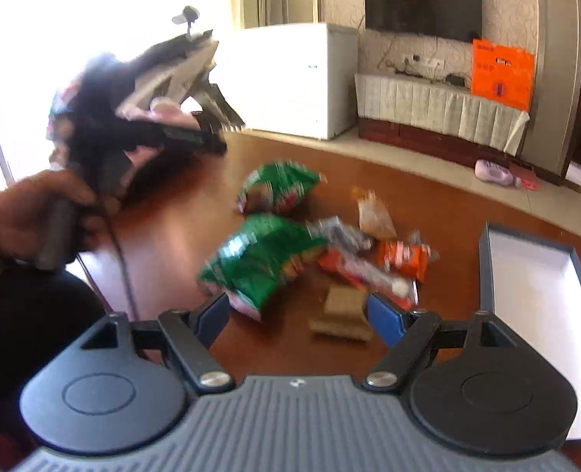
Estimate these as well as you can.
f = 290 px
Is the surface at (310, 17) farther from the camera than the surface at (436, 132), or is it the other way around? The surface at (310, 17)
At what distance from the camera does the tan wafer pack near (344, 312) appear? I need it in cm. No need to be exact. Approximately 26 cm
Distance from camera: which is greater, the surface at (321, 142) or the surface at (362, 230)? The surface at (321, 142)
how far away is the brown-wrapped snack near (373, 216) from the camera in this shot
I need it in cm. No need to be exact. Approximately 37 cm
Which would the camera see as farther away: the surface at (405, 66) or the brown table near (172, 237)? The surface at (405, 66)
What distance is the surface at (513, 234) from the camera at? I need it in cm. No need to be exact. Approximately 32 cm
